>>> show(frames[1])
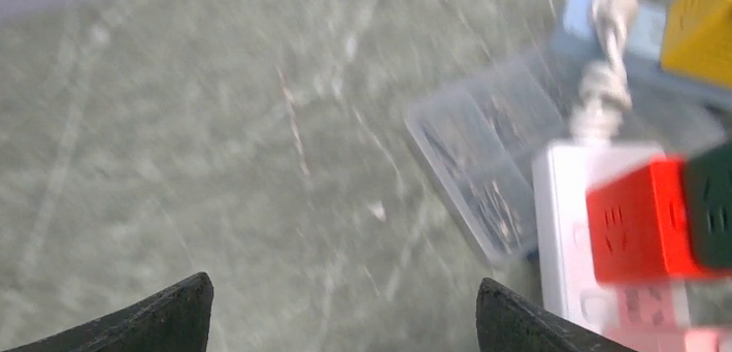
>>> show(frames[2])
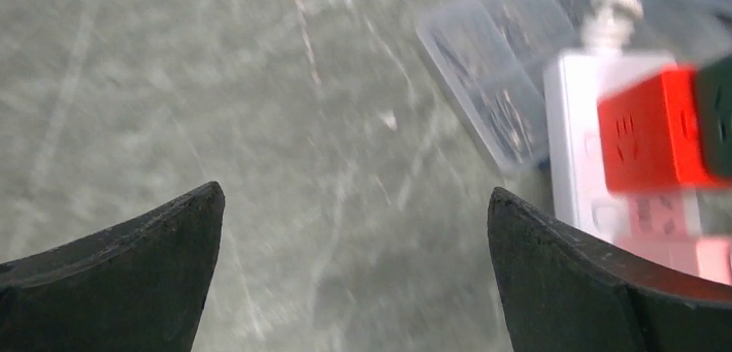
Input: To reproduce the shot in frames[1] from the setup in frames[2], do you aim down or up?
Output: up
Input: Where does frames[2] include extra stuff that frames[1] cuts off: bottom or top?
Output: bottom
